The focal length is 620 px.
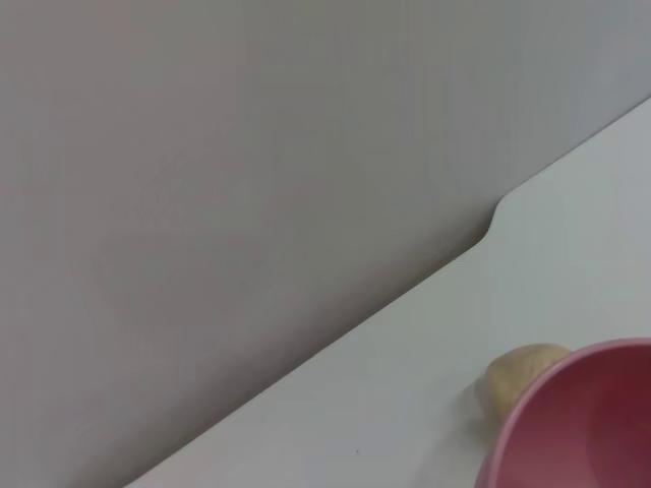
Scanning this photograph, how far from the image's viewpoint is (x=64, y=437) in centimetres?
36.7

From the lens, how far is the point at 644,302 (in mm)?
406

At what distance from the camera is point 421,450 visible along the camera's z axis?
0.362m

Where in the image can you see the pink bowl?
(585, 428)

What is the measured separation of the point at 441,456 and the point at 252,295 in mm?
149

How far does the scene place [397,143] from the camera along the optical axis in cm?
39.9

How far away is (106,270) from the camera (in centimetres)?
32.2

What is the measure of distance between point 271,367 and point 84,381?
0.135m

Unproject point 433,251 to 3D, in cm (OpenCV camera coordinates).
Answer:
(9.1, 0.4, 49.0)

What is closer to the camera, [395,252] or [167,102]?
[167,102]

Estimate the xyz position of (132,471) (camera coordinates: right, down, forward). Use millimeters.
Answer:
(-124, 150, 418)

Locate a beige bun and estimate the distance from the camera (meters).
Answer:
[519,371], 0.346 meters

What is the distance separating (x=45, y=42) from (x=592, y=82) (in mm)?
411

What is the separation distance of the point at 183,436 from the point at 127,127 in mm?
235

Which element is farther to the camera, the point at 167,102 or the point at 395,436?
the point at 395,436

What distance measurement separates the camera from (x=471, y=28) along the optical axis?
1.258ft

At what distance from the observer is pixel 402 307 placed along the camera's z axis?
0.440m

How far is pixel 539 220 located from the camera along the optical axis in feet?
1.570

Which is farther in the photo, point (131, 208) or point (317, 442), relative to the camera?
point (317, 442)
